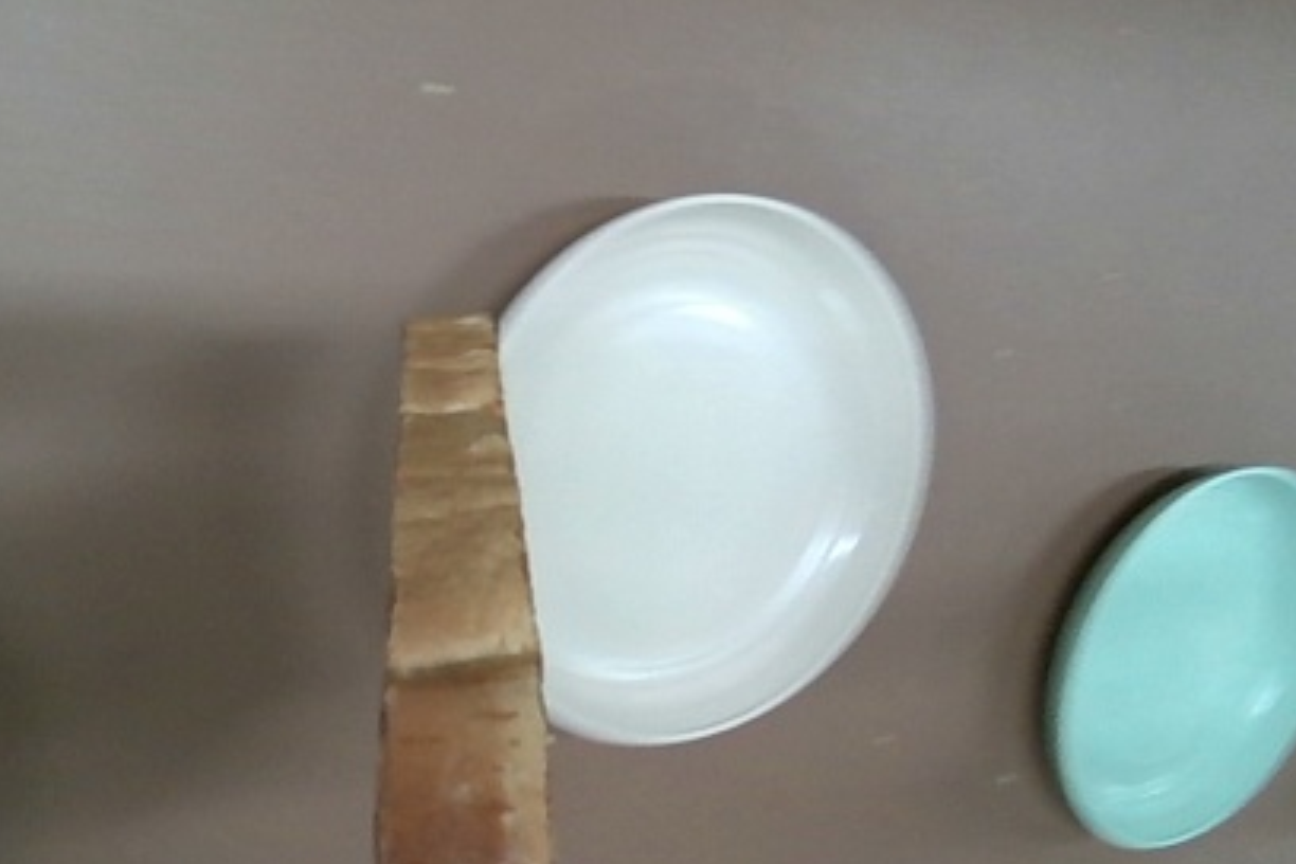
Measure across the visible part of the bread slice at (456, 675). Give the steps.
Actual span ≈ 1.7 cm
Edge pixels: (389, 675), (538, 675)
Span in pixels = 538 − 389 = 149 px
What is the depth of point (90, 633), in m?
0.380
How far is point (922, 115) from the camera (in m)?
0.469
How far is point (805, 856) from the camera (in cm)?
54.7
